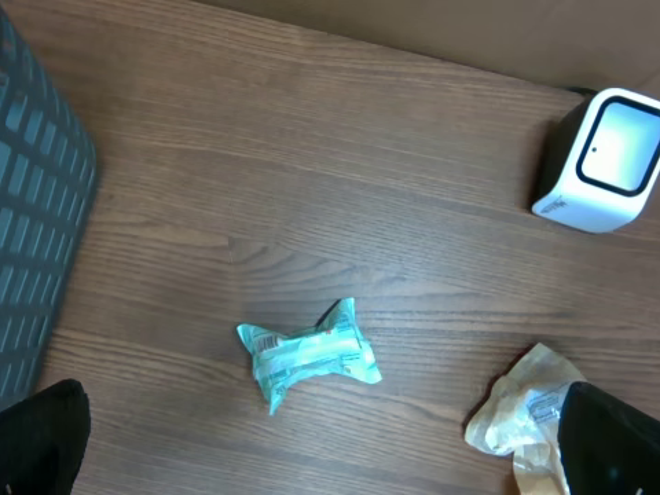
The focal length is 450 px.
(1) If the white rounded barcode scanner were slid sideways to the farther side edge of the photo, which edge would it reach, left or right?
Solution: Left
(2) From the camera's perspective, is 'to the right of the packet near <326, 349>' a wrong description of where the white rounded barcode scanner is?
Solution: No
